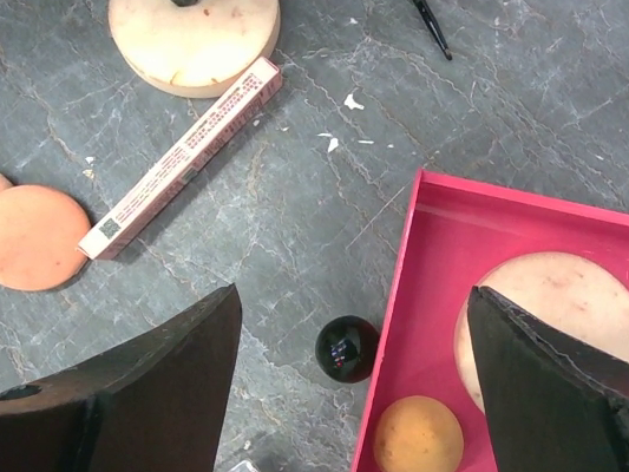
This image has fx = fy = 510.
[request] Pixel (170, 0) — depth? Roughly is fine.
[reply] Approximately 27 cm.
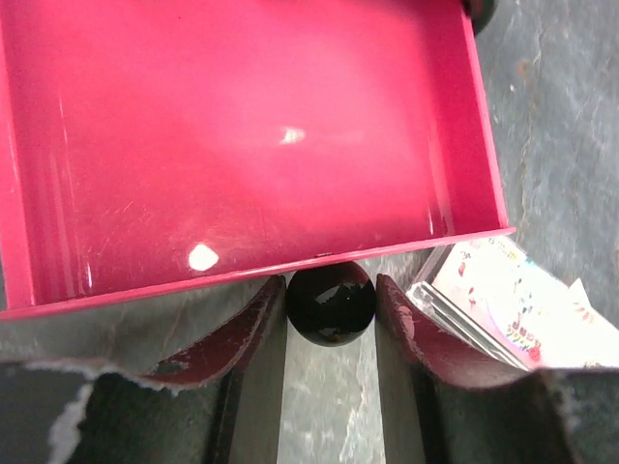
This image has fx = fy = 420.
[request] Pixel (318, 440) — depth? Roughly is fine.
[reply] Approximately 17 cm.
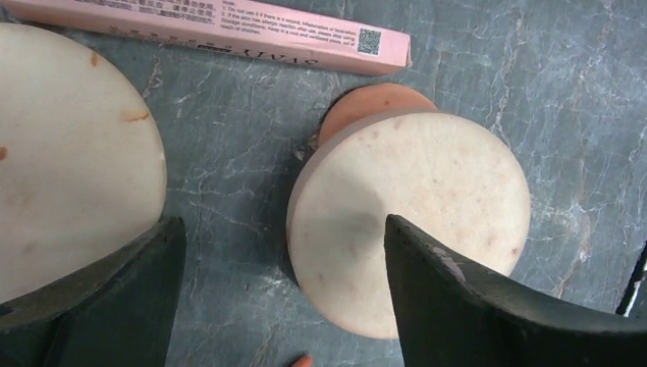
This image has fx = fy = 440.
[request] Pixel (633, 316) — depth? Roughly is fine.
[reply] Approximately 27 cm.
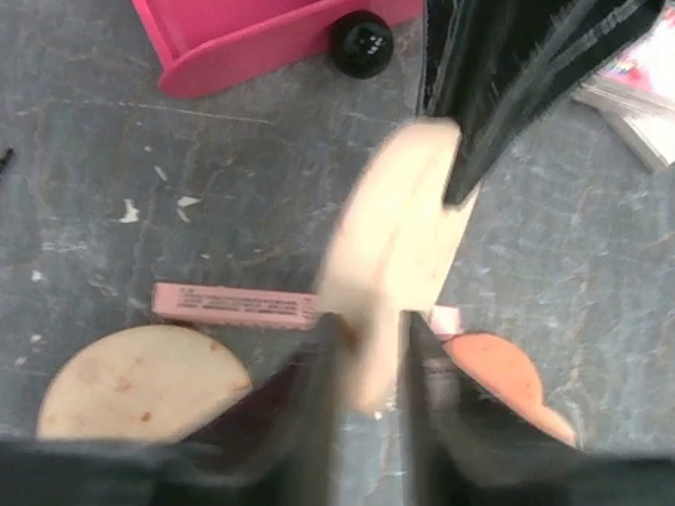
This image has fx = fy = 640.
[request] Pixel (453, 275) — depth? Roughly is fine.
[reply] Approximately 30 cm.
